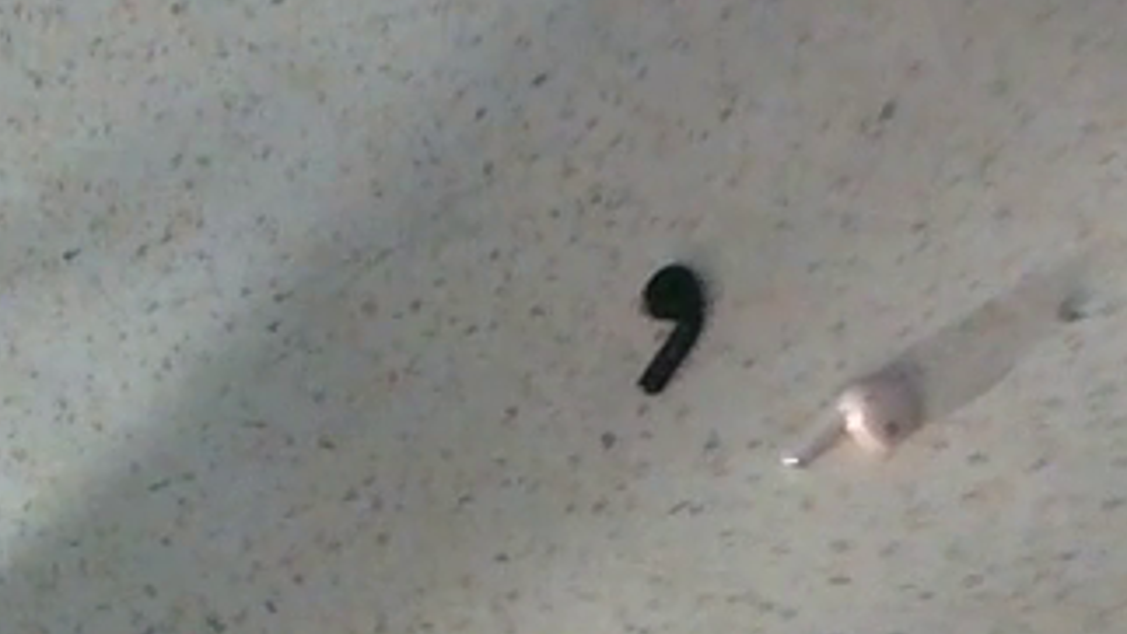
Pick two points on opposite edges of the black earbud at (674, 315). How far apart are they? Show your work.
Physical size ≈ 2.7 cm
Edge pixels: (672, 377), (676, 265)
Apparent size = √((676 - 672)² + (377 - 265)²) = 112 px
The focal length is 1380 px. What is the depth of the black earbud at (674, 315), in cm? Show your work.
Distance from the camera = focal length · physical size / apparent size = 1380 · 2.7 / 112 = 33.3 cm
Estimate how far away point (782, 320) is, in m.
0.329
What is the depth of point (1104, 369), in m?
0.303
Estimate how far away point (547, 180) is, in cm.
35.6
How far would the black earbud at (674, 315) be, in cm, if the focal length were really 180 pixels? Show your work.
Distance from the camera = focal length · physical size / apparent size = 180 · 2.7 / 112 = 4.3 cm
